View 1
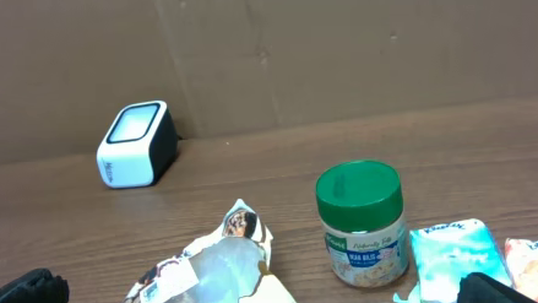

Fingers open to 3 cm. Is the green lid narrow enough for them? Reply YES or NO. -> NO.
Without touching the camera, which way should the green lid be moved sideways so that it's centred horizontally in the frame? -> Left.
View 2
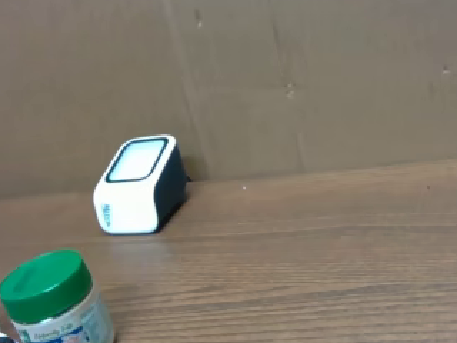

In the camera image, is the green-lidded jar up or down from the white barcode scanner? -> Down.
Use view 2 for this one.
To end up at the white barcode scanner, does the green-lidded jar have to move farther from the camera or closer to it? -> Farther.
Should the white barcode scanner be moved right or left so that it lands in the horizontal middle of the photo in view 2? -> Right.
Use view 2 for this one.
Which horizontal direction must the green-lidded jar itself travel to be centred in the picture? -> Right.
